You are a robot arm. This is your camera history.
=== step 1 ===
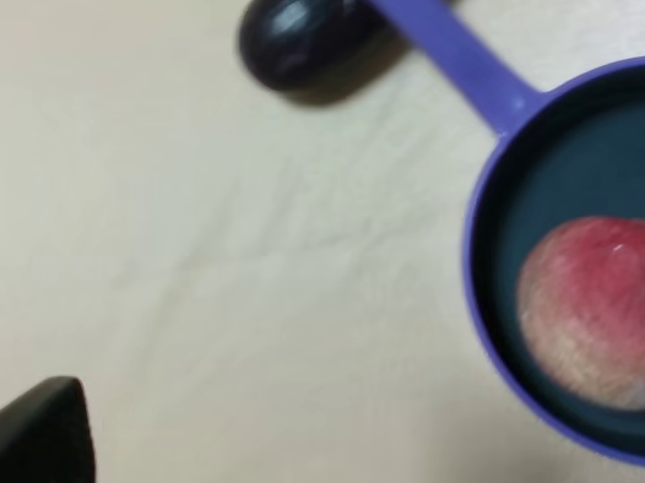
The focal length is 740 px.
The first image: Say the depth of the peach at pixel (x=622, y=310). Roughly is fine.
22 centimeters.
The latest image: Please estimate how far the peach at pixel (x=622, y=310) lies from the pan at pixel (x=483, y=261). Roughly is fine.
7 centimeters.
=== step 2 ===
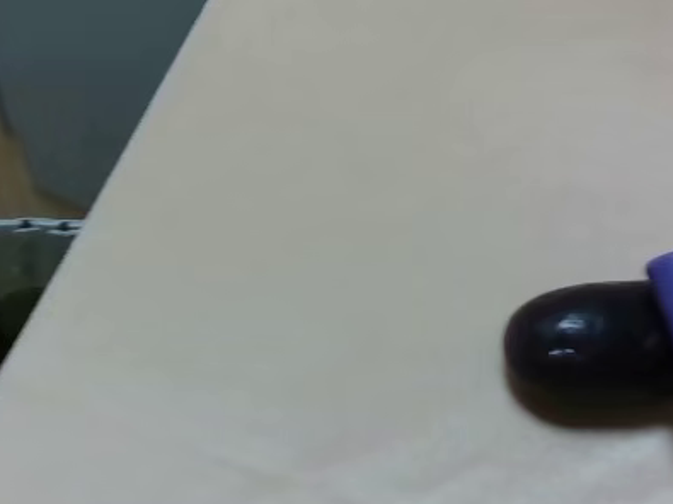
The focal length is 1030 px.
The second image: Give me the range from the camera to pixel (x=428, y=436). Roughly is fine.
39 centimeters.
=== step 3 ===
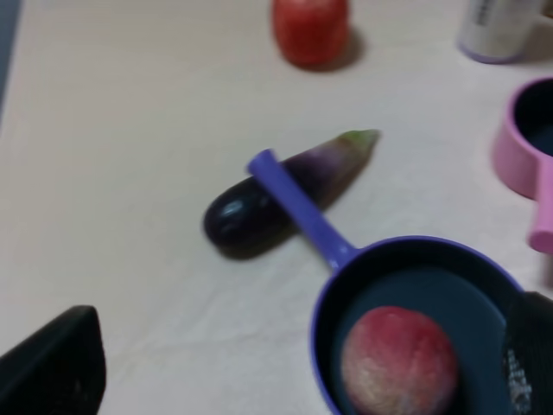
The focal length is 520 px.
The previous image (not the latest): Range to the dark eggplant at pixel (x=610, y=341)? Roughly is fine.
37 centimeters.
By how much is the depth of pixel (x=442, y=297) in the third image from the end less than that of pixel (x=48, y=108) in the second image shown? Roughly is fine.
81 centimeters.
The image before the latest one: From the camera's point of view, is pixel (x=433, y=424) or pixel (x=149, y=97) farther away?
Pixel (x=149, y=97).
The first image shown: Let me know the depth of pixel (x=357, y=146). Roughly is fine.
31 centimeters.
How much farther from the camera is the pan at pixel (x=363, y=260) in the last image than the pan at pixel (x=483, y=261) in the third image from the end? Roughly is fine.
7 centimeters.
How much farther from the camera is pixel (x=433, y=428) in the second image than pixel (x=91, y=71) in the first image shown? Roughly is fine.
6 centimeters.
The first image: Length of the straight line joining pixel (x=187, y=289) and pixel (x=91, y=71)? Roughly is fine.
10 centimeters.
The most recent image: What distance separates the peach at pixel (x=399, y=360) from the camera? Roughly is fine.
28 centimeters.
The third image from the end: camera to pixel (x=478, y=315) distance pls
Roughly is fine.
26 centimeters.
